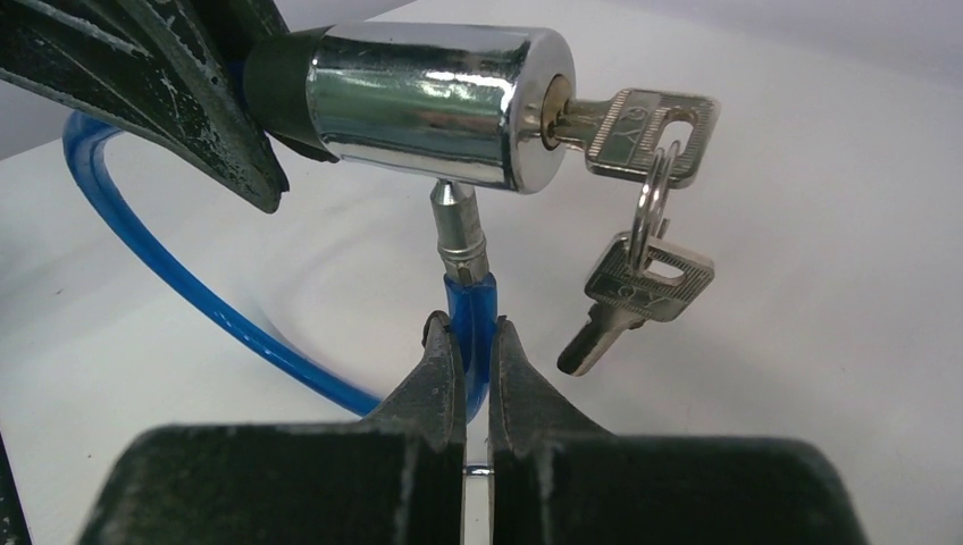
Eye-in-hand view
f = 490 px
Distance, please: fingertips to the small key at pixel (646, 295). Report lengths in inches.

2.7

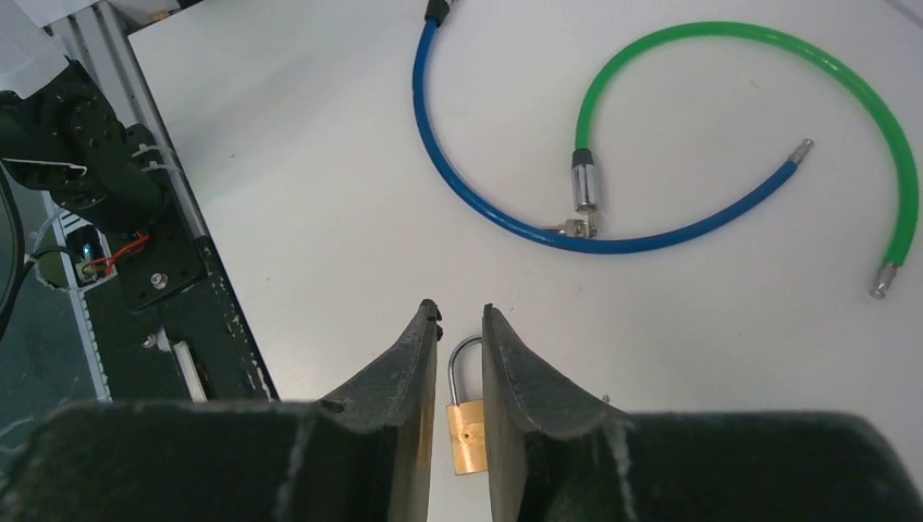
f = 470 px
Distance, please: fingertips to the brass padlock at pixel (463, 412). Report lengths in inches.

8.8

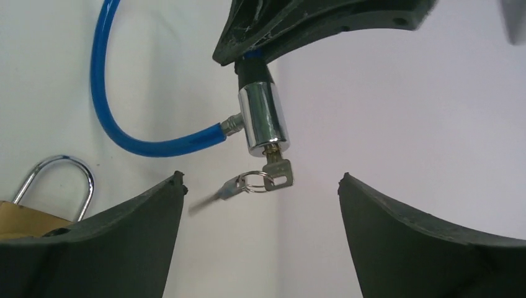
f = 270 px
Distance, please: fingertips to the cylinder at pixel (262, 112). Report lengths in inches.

1.5

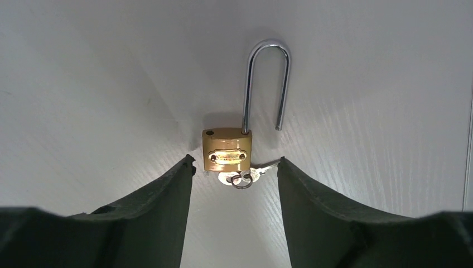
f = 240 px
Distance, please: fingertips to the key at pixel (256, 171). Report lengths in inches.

0.9

